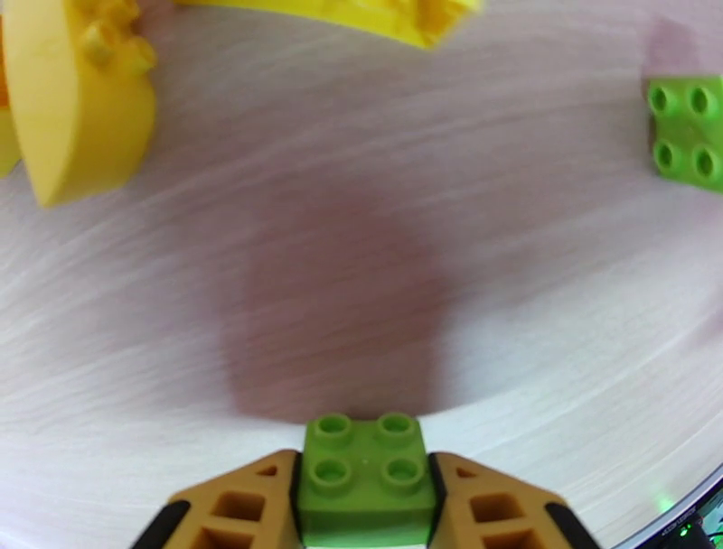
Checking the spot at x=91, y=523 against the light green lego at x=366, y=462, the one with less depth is the light green lego at x=366, y=462.
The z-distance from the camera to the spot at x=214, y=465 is 10.7 centimetres.
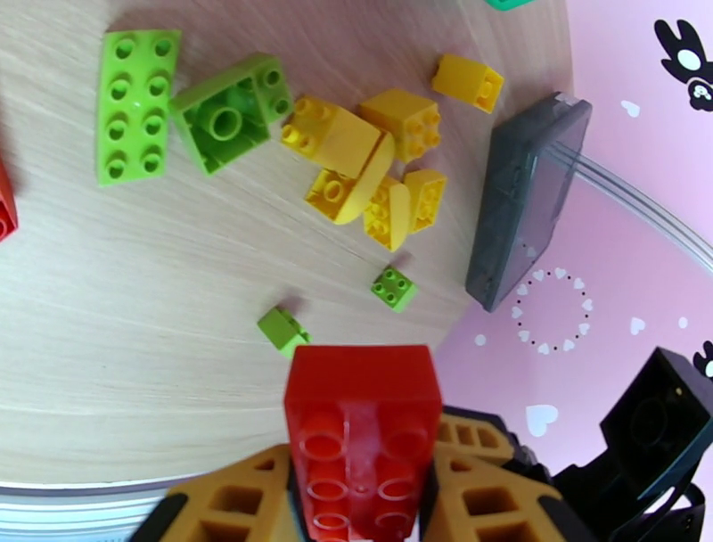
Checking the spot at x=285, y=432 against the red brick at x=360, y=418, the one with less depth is the red brick at x=360, y=418.
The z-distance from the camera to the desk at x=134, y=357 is 20.0 centimetres.
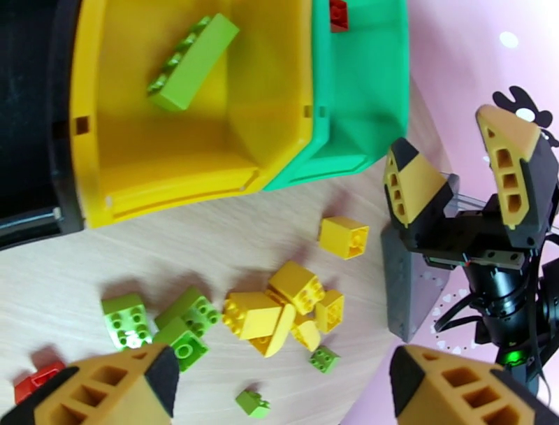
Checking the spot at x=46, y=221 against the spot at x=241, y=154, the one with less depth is the spot at x=46, y=221.
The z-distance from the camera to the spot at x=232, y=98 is 19.2 centimetres.
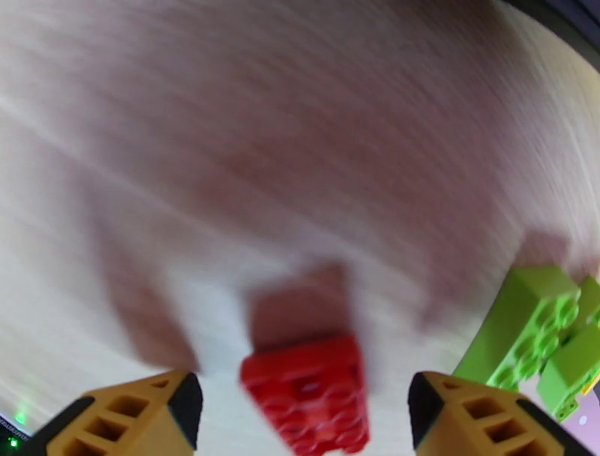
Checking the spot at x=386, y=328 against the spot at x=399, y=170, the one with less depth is the spot at x=399, y=170.
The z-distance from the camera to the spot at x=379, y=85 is 5.9 centimetres.
